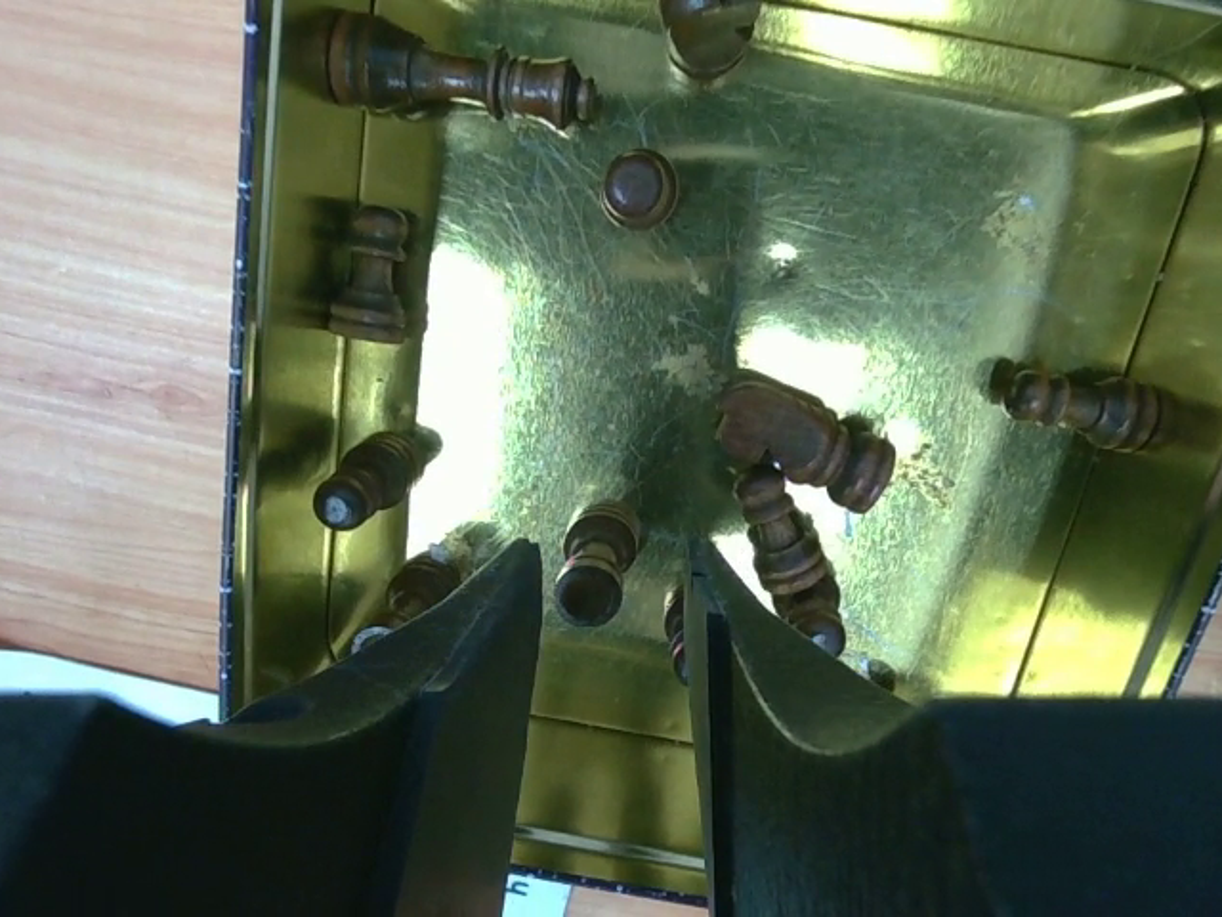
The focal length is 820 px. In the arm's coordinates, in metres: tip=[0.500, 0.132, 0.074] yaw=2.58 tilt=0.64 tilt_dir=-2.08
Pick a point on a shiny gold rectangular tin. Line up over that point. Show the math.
Shiny gold rectangular tin: at (1053, 182)
Going straight down, the gripper lands at: (626, 494)
Error right in the picture ≈ 0.089 m
Error up in the picture ≈ 0.069 m
Picture right, in the arm's axes = (cos(yaw), sin(yaw)) = (cos(2.58), sin(2.58)) = (-0.846, 0.533)
Picture up, in the arm's axes = (-sin(yaw), cos(yaw)) = (-0.533, -0.846)
Move = error right × picture right + error up × picture up = 0.089 × (-0.846, 0.533) + 0.069 × (-0.533, -0.846) = (-0.112, -0.011) m
Goal = tip + move = (0.500, 0.132) + (-0.112, -0.011) = (0.388, 0.121) m
Length of the move = √((-0.112)² + (-0.011)²) = 0.113 m
Lined up before the move (within 0.02 m)? 0.113 ≥ 0.02, so no
